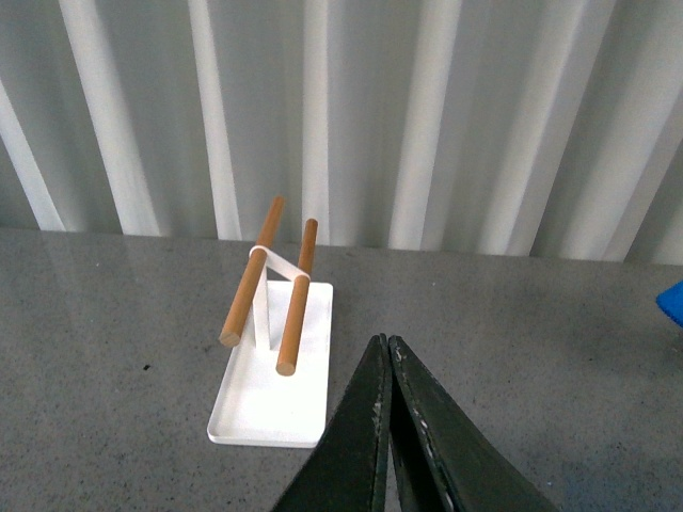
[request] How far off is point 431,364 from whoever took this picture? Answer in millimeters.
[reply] I'd say 488mm.
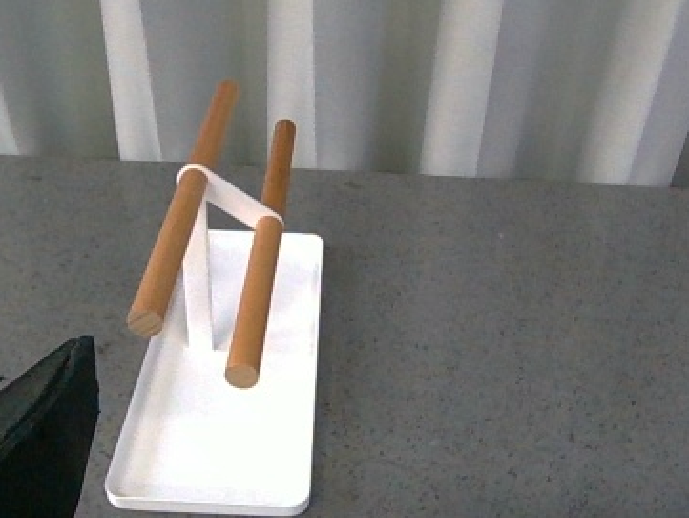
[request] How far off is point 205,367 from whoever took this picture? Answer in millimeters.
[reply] I'd say 486mm.
